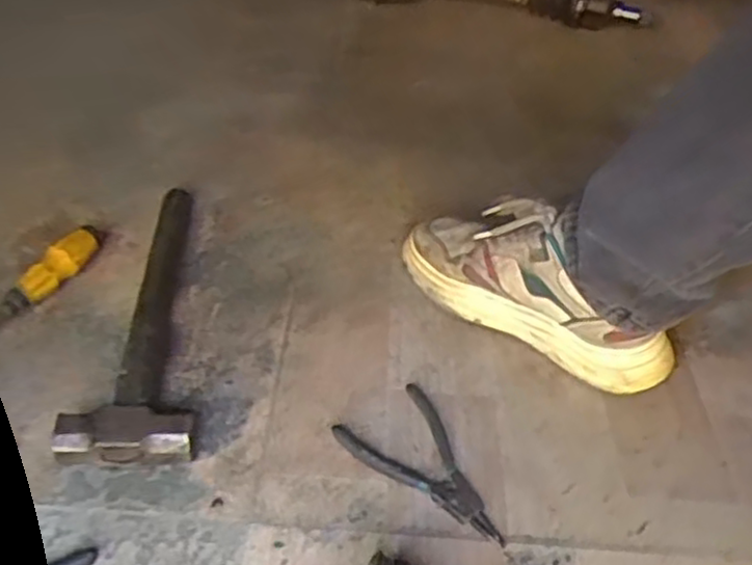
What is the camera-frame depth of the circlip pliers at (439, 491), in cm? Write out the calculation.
Edges: (409, 383), (501, 546)
True size parallel to the image plane ≈ 15.8 cm
Size in the image = √((501 - 409)² + (546 - 383)²) = 187 px
Focal length ≈ 760 px
Distance from the camera = focal length × true size / size in the image = 760 × 15.8 / 187 = 64.2 cm
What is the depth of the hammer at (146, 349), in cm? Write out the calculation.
Edges: (170, 190), (173, 461)
True size parallel to the image plane ≈ 27.2 cm
Size in the image = √((173 - 170)² + (461 - 190)²) = 271 px
Distance from the camera = focal length × true size / size in the image = 760 × 27.2 / 271 = 76.3 cm
